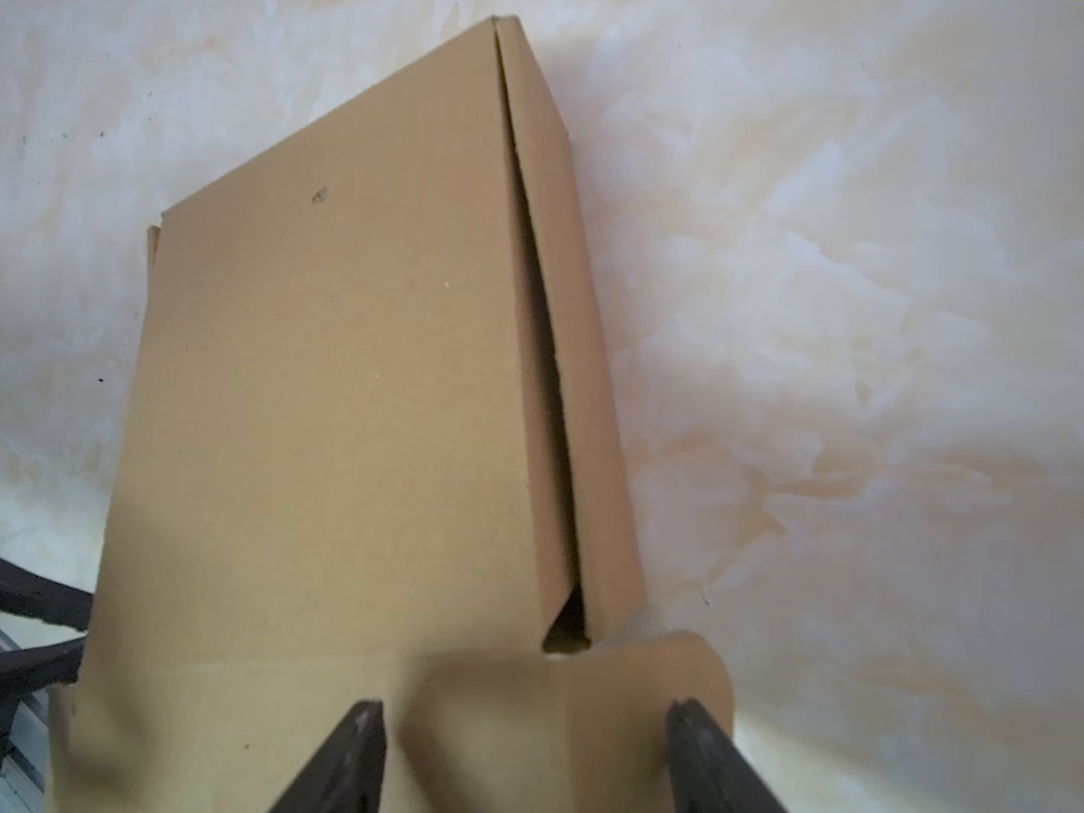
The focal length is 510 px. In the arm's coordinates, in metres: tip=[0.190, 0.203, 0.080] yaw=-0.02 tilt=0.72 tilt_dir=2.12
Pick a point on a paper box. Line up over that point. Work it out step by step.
Paper box: at (346, 412)
Where the gripper would land: (515, 731)
Error right in the image ≈ -0.044 m
Error up in the image ≈ 0.060 m
Image right, in the arm's axes = (cos(yaw), sin(yaw)) = (cos(-0.02), sin(-0.02)) = (1.000, -0.020)
Image up, in the arm's axes = (-sin(yaw), cos(yaw)) = (0.020, 1.000)
Move = error right × image right + error up × image up = -0.044 × (1.000, -0.020) + 0.060 × (0.020, 1.000) = (-0.043, 0.061) m
Target = tip + move = (0.190, 0.203) + (-0.043, 0.061) = (0.147, 0.264) m
Length of the move = √((-0.043)² + 0.061²) = 0.075 m
Lined up to begin with (within 0.02 m)? 0.075 ≥ 0.02, so no
